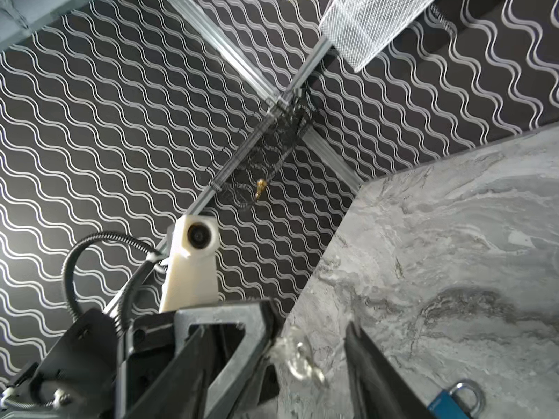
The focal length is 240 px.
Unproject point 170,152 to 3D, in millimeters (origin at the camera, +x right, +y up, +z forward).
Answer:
(-310, 154, 662)

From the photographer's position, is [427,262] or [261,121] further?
[261,121]

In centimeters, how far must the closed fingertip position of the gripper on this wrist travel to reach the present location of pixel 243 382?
4.5

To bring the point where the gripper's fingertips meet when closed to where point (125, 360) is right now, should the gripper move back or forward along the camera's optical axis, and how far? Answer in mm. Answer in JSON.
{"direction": "forward", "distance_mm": 44}

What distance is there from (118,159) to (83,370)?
561mm

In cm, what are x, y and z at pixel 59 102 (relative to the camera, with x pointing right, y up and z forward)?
(-54.3, 24.8, 57.1)

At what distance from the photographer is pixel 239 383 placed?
12.0 cm

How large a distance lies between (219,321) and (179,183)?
598 mm

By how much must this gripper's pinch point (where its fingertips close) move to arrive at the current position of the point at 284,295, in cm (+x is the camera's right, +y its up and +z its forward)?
(1.8, -20.9, 65.8)

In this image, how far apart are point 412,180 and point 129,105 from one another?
2.579ft

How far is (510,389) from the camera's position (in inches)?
10.09

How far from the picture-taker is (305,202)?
32.28 inches

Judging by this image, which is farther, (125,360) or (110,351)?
(110,351)

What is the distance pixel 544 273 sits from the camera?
292 millimetres

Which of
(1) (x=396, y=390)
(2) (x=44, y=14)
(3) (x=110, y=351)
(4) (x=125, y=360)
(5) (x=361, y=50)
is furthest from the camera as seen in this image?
(2) (x=44, y=14)

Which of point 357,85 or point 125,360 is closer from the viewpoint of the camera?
point 125,360

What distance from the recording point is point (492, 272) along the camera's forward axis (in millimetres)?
337

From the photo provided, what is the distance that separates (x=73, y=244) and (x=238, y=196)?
0.415 m

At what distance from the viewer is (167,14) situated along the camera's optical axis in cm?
70.8

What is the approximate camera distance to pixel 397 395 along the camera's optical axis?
6.1cm

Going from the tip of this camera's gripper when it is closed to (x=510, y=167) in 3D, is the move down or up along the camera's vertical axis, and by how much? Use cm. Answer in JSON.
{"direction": "up", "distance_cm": 11.9}

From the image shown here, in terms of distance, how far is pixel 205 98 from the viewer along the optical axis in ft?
2.368

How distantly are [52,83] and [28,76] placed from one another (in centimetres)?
4.6

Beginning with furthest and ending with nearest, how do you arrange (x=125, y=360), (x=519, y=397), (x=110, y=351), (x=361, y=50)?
1. (x=361, y=50)
2. (x=519, y=397)
3. (x=110, y=351)
4. (x=125, y=360)

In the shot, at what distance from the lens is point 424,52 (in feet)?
1.547

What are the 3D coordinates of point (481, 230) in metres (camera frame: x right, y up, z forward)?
(0.333, -0.033, 0.387)

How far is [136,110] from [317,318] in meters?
0.705
